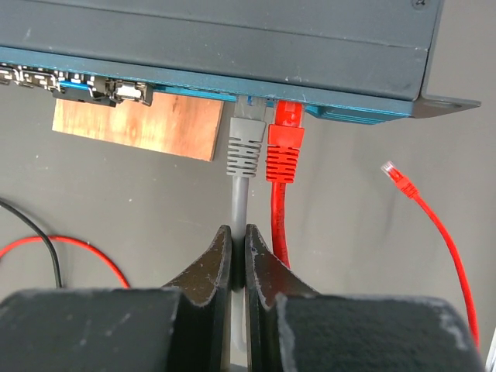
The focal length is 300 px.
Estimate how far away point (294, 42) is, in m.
0.102
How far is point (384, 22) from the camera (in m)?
0.100
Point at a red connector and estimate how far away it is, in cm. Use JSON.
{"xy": [287, 133], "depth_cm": 11.7}
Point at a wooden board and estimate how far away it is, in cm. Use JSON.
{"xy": [180, 125], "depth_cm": 39.4}
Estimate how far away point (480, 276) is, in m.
0.389
